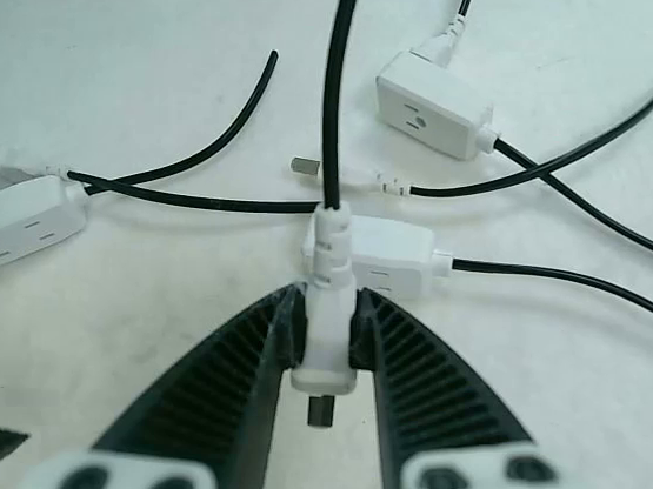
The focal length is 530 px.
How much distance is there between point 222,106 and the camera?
27.3cm

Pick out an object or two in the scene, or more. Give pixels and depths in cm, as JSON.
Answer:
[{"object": "white two-prong plug", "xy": [321, 309], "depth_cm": 13.4}, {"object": "white outlet socket", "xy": [380, 256], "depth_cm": 19.2}, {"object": "loose plug", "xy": [308, 167], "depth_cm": 22.9}]

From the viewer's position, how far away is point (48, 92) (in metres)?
0.308

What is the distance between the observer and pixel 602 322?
19.1cm

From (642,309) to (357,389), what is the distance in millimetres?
109

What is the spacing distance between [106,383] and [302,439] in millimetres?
90

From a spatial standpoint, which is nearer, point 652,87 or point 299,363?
point 299,363

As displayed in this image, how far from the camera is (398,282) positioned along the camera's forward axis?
0.666 feet

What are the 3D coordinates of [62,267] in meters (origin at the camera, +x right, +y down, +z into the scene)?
(-0.124, 0.011, 0.259)

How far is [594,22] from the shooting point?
239mm

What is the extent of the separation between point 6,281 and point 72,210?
4.8 centimetres

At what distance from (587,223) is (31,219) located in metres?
0.242

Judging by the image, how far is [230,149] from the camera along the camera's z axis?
26.2 centimetres

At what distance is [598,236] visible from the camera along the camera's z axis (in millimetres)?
202

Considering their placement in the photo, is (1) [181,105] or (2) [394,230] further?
(1) [181,105]

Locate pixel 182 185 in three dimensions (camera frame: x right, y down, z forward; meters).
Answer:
(-0.069, -0.029, 0.261)

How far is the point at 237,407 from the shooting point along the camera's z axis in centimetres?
9.5

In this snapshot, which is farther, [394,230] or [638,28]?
[638,28]
